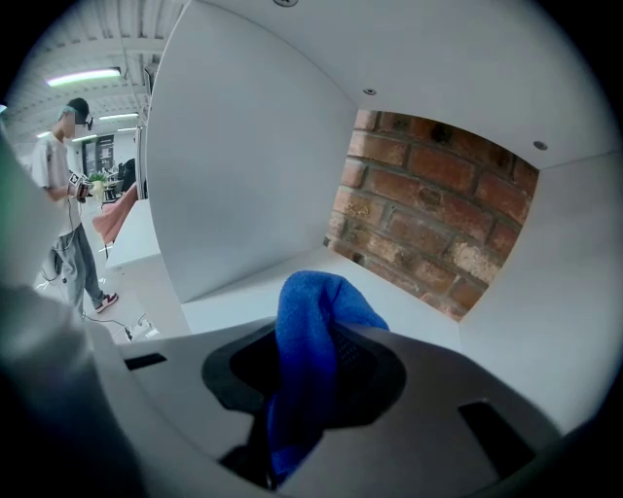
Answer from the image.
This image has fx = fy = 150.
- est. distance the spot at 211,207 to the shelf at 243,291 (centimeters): 8.7
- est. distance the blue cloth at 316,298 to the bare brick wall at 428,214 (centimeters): 24.9
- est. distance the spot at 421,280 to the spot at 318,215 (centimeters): 23.5
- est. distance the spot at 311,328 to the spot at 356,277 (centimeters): 13.8
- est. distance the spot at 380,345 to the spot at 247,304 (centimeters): 11.7
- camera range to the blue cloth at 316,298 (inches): 3.7
